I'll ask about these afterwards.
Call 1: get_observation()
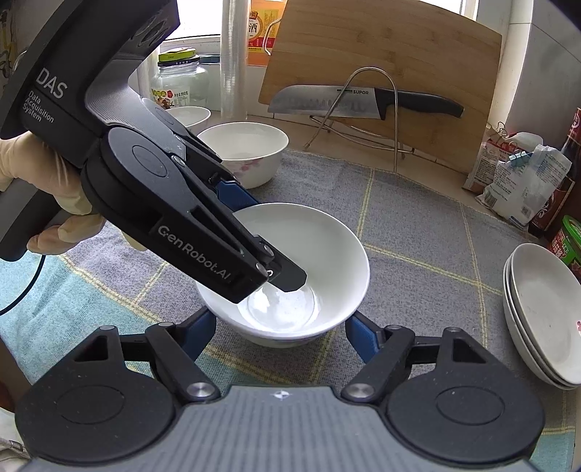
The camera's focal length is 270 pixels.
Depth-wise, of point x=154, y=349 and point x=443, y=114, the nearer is point x=154, y=349.
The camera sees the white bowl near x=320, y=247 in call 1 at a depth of 179 mm.
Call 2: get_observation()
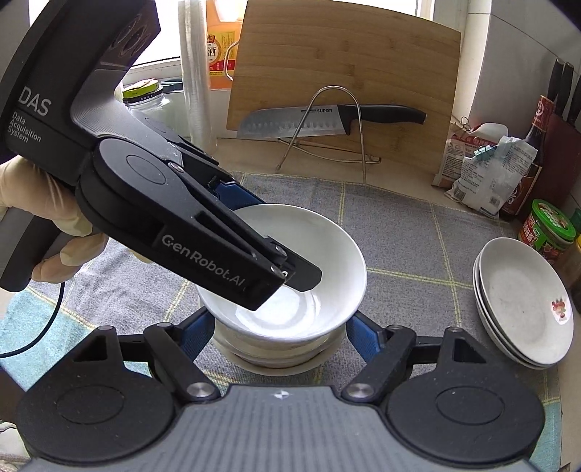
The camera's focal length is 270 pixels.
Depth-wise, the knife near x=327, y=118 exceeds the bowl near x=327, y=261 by 183 mm.
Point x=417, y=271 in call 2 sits 293 mm from the camera.
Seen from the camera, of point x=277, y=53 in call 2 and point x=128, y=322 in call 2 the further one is point x=277, y=53 in call 2.
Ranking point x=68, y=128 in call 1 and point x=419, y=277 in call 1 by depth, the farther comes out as point x=419, y=277 in call 1.
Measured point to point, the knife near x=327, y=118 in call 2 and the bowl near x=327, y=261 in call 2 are 276 mm apart.
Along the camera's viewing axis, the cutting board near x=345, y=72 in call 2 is 335 mm out.
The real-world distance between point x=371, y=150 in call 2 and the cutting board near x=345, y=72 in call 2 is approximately 128 mm.
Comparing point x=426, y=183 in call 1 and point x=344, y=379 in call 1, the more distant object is point x=426, y=183 in call 1.
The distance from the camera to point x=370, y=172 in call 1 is 365 mm.
